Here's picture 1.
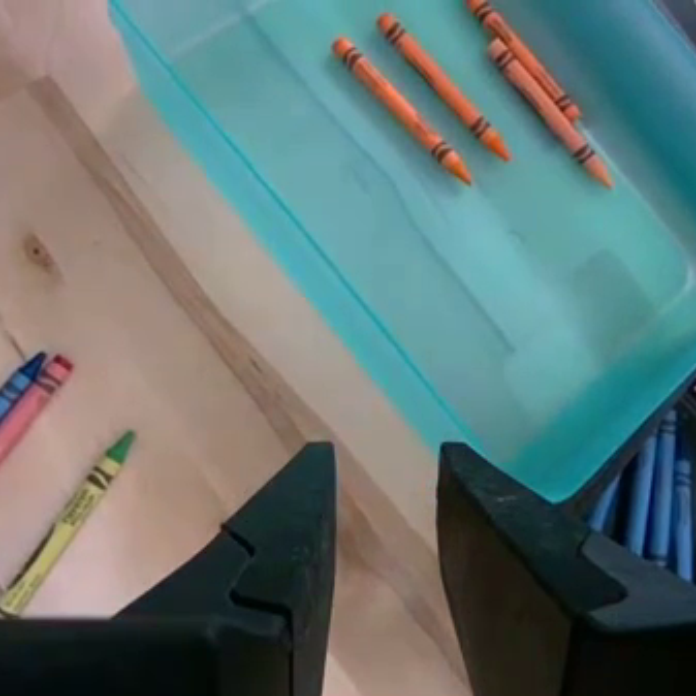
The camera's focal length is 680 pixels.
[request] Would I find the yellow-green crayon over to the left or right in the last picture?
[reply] left
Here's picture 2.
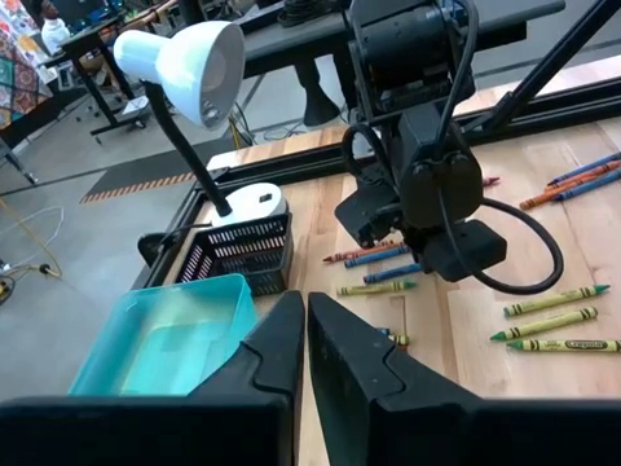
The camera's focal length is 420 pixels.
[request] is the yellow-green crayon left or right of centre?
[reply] right
